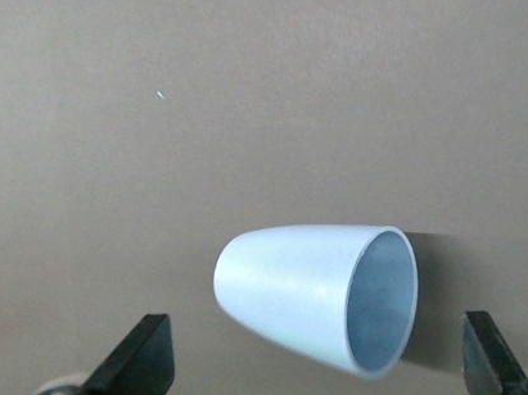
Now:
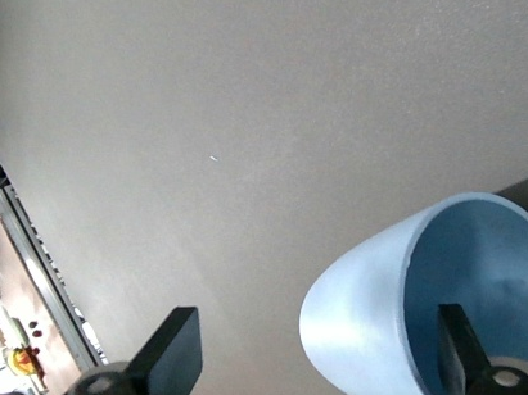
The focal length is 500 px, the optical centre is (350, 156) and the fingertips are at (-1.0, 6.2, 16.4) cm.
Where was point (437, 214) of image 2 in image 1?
[377, 235]
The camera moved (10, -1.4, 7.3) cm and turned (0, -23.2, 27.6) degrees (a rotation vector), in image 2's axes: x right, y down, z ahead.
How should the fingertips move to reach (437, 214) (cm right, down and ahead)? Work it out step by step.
In image 1: (377, 235)
Lens distortion: small
Corrected for the turn = (377, 235) rotated by (0, 23.2, -27.6) degrees = (629, 168)
Parallax in x = 629 - 437 = 192 px
Pixels from centre = 629 - 350 = 279 px
Depth = (focal length × move right - pixels from centre × move ahead) / parallax = (500 × 10 - 279 × 7.3) / 192 = (5000 - 2036.7) / 192 = 2963.3 / 192 = 15.4 cm
Right of the camera = (x - centre x) × depth / focal length = (437 - 350) × 15.4 / 500 = 2.7 cm
Down from the camera = (y - centre y) × depth / focal length = (214 - 156) × 15.4 / 500 = 1.8 cm
From the fingertips = (right, down, depth) - fingertips = (2.7, 1.8, 15.4) - (-1.0, 6.2, 16.4) = (3.7, -4.4, -1.0) cm
Is that point where the fingertips would close? no
